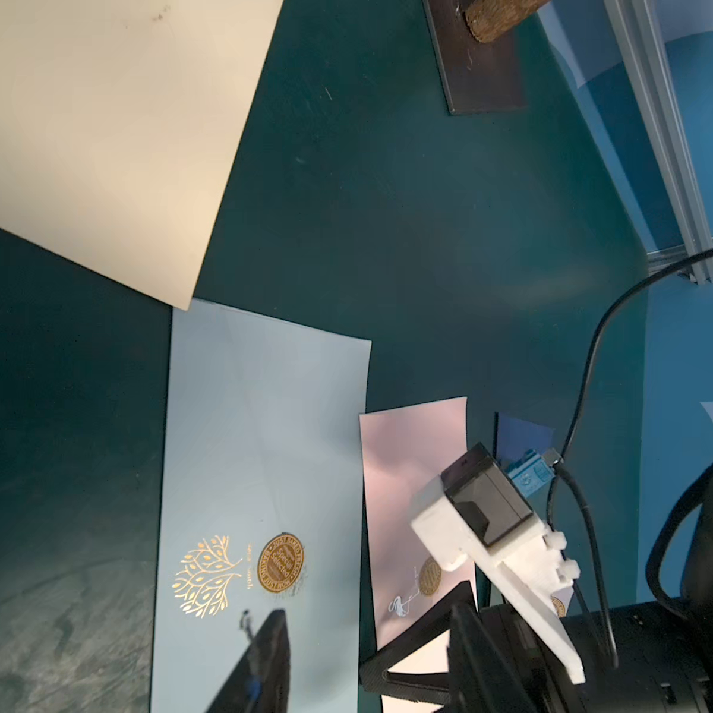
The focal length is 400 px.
Operator: Camera-to-gold seal located at column 280, row 560 range?
Robot: Maybe 0.192m.
Operator: If I wanted my jaws lined up with the gold seal located at column 280, row 560, how far would I slide sideways?
Robot: 0.043m left or so.
